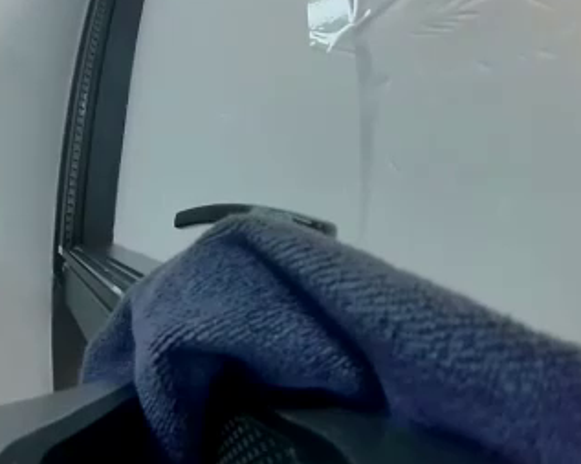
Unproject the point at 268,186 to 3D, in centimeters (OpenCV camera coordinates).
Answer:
(-1.5, -3.3, 20.6)

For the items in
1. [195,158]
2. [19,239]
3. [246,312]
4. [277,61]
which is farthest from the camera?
[19,239]

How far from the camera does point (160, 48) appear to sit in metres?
0.332

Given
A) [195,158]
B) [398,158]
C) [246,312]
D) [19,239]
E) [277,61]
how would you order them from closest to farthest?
[246,312] < [398,158] < [277,61] < [195,158] < [19,239]

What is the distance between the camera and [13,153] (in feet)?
1.020

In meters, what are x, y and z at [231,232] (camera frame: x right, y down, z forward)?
(-0.017, 0.000, 0.081)

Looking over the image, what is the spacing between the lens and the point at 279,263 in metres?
0.075

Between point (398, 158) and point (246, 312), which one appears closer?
point (246, 312)

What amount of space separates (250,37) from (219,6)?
3.31 inches

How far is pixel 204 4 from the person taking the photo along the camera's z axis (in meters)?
0.271

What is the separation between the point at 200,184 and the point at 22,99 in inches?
16.33

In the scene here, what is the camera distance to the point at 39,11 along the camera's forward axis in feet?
0.989

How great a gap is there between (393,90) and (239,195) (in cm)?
13.0

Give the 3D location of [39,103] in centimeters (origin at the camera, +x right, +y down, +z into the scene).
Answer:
(-41.9, -24.7, 33.4)

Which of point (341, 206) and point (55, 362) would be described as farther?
point (55, 362)

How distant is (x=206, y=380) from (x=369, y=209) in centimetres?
12.4

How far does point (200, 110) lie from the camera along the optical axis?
26.2 cm

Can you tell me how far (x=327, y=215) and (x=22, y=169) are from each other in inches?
19.85

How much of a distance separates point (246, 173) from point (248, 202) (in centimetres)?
2.4

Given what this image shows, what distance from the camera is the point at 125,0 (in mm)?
367

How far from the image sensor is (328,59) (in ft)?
0.591

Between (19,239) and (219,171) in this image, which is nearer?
(219,171)

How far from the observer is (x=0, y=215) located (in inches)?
11.93
